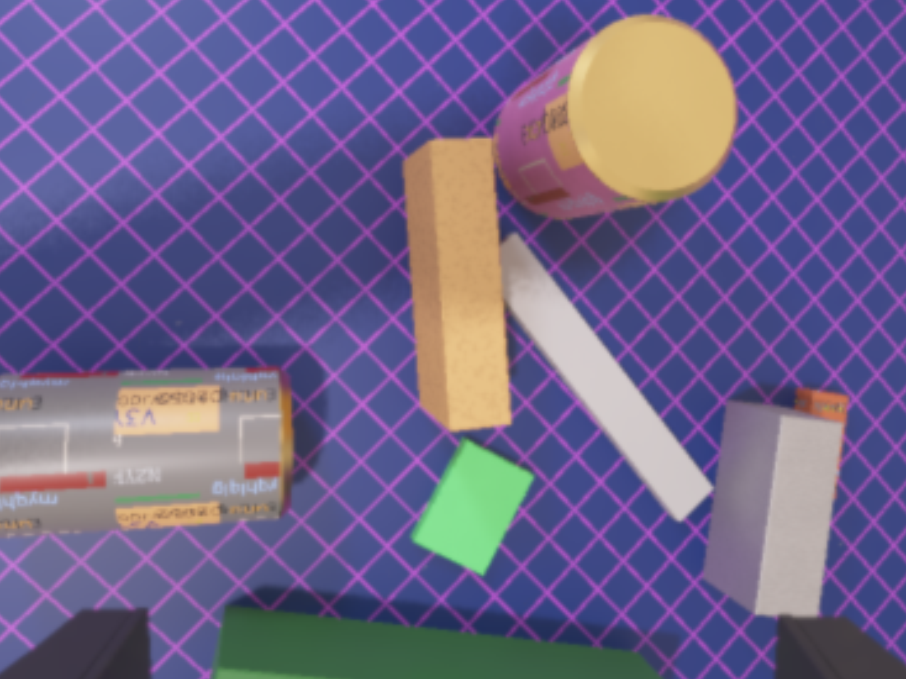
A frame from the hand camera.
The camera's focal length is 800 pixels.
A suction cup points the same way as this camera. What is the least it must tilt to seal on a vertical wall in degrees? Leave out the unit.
76

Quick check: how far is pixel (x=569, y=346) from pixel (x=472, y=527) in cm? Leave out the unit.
10

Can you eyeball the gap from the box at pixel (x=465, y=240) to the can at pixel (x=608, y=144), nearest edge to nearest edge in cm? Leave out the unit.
2

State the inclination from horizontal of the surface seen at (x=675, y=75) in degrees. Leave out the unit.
0

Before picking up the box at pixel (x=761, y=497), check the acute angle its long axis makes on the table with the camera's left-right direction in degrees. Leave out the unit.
81

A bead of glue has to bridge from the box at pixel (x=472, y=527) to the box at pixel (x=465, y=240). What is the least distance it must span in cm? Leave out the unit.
2

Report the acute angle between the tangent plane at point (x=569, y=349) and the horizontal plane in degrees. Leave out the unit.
0

